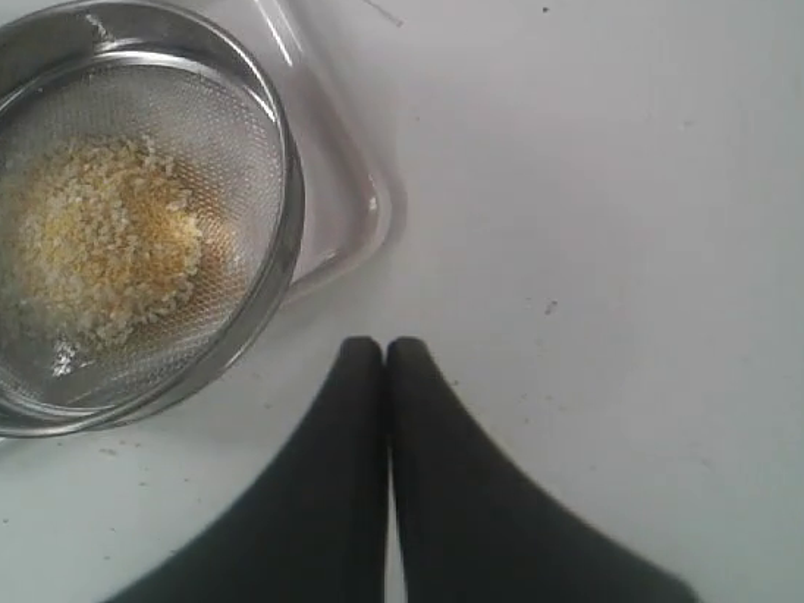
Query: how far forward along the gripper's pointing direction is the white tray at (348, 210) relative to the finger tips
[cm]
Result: ~24.7 centimetres
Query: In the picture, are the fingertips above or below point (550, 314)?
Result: below
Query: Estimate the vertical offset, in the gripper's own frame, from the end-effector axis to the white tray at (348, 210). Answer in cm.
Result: down 5.1 centimetres
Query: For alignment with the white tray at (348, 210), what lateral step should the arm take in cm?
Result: left 1.0 centimetres
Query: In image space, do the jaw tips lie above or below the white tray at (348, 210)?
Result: below
